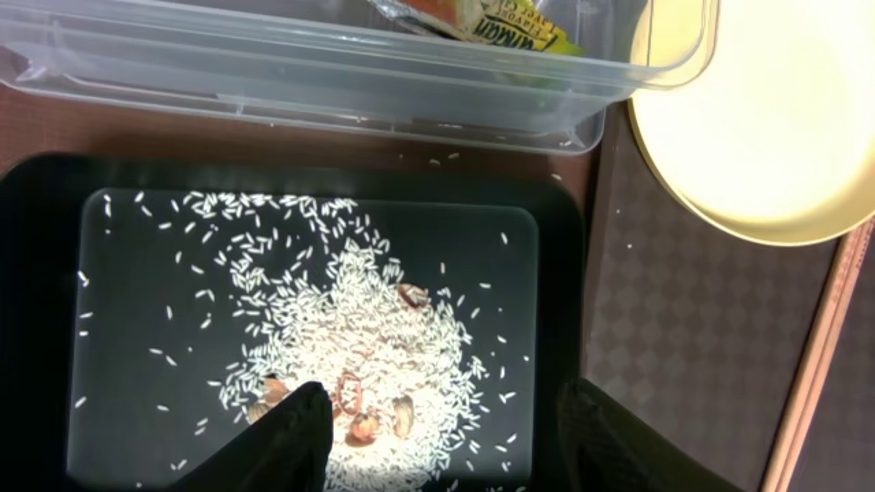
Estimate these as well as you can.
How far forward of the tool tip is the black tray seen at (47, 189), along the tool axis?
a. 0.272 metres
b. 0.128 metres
b
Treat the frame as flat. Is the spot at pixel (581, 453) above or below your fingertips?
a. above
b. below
b
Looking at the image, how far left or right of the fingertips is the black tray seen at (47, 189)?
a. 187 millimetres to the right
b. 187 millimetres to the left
b
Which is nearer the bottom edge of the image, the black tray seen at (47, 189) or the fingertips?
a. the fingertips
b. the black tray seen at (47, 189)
a
